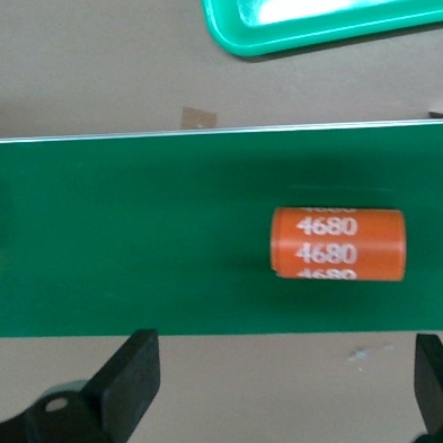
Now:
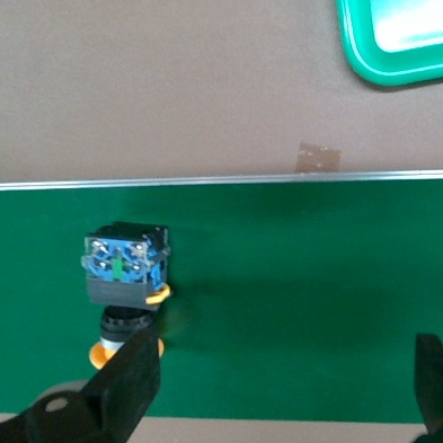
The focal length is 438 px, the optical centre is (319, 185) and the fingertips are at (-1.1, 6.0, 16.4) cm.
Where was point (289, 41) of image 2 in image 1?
[168, 18]
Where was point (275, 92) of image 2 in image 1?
[159, 64]
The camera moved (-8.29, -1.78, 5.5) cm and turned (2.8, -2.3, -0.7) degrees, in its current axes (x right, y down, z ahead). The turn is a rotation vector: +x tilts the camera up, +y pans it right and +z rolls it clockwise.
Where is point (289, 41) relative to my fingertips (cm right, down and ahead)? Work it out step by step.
Match in image 1: (168, 18)
Lens distortion: small
Corrected for the turn = (168, 18) rotated by (-2.8, 2.3, 0.7) degrees = (192, 42)
Shift in x = 192 - 289 = -97 px
Pixels from centre = 192 - 319 = -127 px
Depth = (focal length * move right - pixels from centre * move ahead) / shift = (438 * (-8.29) - (-127) * 5.5) / (-97) = (-3631.02 - (-698.5)) / (-97) = -2932.52 / (-97) = 30.2 cm
Right of the camera = (x - centre x) * depth / focal length = (289 - 319) * 30.2 / 438 = -2.1 cm
Down from the camera = (y - centre y) * depth / focal length = (41 - 185) * 30.2 / 438 = -9.9 cm
From the fingertips = (right, down, depth) - fingertips = (-2.1, -9.9, 30.2) - (-1.1, 6.0, 16.4) = (-1.0, -15.9, 13.8) cm
Would the fingertips close on that exact spot? no
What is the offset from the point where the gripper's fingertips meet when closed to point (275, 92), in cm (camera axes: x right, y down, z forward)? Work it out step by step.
Match in image 1: (159, 64)
Lens distortion: small
Corrected for the turn = (159, 64) rotated by (-2.8, 2.3, 0.7) degrees = (182, 86)
Shift in x = 182 - 275 = -93 px
Pixels from centre = 182 - 319 = -137 px
Depth = (focal length * move right - pixels from centre * move ahead) / shift = (438 * (-8.29) - (-137) * 5.5) / (-93) = (-3631.02 - (-753.5)) / (-93) = -2877.52 / (-93) = 30.9 cm
Right of the camera = (x - centre x) * depth / focal length = (275 - 319) * 30.9 / 438 = -3.1 cm
Down from the camera = (y - centre y) * depth / focal length = (92 - 185) * 30.9 / 438 = -6.6 cm
From the fingertips = (right, down, depth) - fingertips = (-3.1, -6.6, 30.9) - (-1.1, 6.0, 16.4) = (-2.0, -12.6, 14.5) cm
Would the fingertips close on that exact spot? no
